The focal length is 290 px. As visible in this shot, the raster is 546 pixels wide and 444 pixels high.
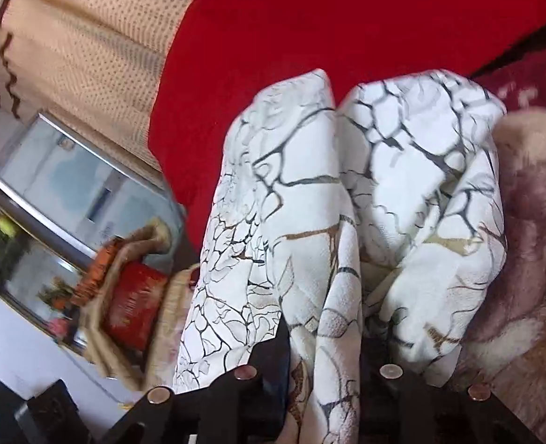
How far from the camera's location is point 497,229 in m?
0.082

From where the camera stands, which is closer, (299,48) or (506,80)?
(506,80)

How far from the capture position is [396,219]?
107 mm

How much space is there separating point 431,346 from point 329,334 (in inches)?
1.44

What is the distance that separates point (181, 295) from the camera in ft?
3.138

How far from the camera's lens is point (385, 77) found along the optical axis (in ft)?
0.908

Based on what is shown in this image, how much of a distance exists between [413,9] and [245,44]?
0.324 meters

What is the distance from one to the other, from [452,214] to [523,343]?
0.193 feet

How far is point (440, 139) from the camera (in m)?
0.105

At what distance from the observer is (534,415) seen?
48mm

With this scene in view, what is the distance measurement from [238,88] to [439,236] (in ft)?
1.683

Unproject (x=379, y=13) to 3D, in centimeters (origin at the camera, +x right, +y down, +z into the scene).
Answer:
(10.8, -24.1, 24.8)

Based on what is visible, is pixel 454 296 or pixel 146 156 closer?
pixel 454 296

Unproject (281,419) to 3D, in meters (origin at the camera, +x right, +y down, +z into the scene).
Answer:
(0.000, 0.053, 0.065)

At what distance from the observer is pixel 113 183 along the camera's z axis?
136.0cm

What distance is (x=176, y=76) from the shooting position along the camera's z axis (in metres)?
0.670

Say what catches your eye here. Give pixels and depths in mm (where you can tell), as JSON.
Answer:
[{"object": "mirrored cabinet", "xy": [55, 193]}, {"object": "red box", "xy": [130, 305], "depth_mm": 919}]

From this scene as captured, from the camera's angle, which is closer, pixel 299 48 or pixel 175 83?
pixel 299 48
